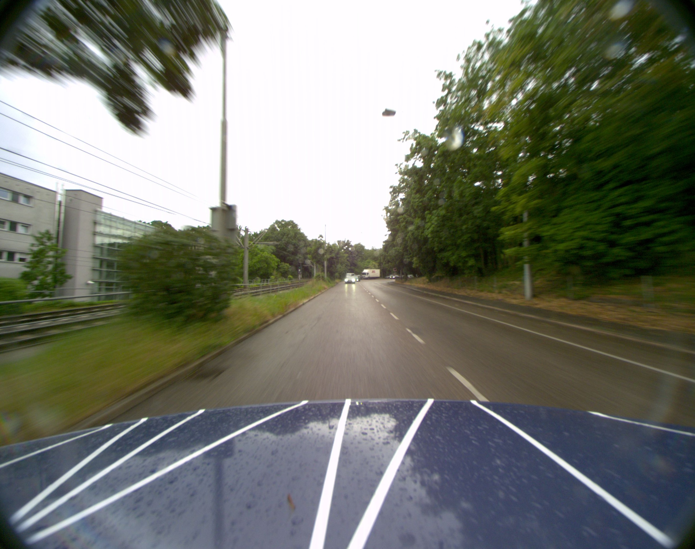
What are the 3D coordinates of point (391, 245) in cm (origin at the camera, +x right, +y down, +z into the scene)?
(788, -602, 4565)

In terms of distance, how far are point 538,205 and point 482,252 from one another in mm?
9324

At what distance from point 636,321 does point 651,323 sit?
0.33 m

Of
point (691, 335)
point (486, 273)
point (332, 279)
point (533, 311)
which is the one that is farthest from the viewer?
point (332, 279)

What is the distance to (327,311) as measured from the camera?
1157cm

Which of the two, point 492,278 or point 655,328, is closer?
point 655,328

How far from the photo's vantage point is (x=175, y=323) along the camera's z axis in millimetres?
5140

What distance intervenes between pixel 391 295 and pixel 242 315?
48.0 ft

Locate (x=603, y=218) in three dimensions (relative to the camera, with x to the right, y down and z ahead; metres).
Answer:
(8.69, -1.99, 8.33)

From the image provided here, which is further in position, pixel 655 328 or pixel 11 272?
pixel 11 272

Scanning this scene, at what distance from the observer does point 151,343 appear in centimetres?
448

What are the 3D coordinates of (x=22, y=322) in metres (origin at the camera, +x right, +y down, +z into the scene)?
(-12.56, 1.74, 9.39)

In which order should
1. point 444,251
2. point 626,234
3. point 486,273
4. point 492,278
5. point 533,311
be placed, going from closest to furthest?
point 626,234
point 533,311
point 492,278
point 486,273
point 444,251

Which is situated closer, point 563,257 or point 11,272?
point 563,257

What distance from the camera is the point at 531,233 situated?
1030cm

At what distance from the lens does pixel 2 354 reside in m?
5.45

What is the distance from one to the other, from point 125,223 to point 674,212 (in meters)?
48.6

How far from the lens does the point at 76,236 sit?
26474mm

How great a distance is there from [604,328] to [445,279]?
19.6m

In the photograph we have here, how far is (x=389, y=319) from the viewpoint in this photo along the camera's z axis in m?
9.10

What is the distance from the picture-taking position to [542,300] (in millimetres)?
11481

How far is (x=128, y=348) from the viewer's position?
415 centimetres

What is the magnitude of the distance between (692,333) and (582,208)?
4.75m
